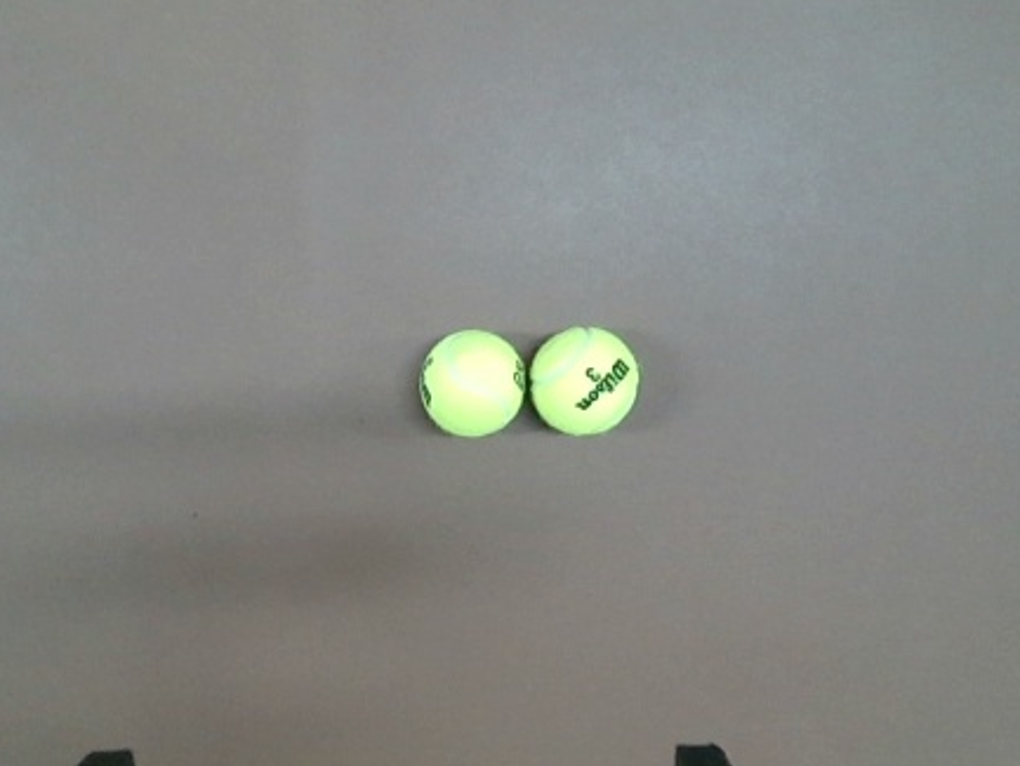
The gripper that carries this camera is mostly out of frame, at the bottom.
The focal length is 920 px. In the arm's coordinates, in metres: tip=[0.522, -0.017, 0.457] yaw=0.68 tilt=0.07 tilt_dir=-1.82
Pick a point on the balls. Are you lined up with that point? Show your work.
Balls: at (474, 385)
Where the gripper would land: (480, 424)
Gap right in the picture ≈ -0.003 m
Gap up in the picture ≈ 0.025 m
Picture right, in the arm's axes = (cos(yaw), sin(yaw)) = (cos(0.68), sin(0.68)) = (0.778, 0.629)
Picture up, in the arm's axes = (-sin(yaw), cos(yaw)) = (-0.629, 0.778)
Move = gap right × picture right + gap up × picture up = -0.003 × (0.778, 0.629) + 0.025 × (-0.629, 0.778) = (-0.018, 0.018) m
Target = tip + move = (0.522, -0.017) + (-0.018, 0.018) = (0.504, 0.001) m
Distance to move = √((-0.018)² + 0.018²) = 0.025 m
Lined up (within 0.02 m)? 0.025 ≥ 0.02, so no
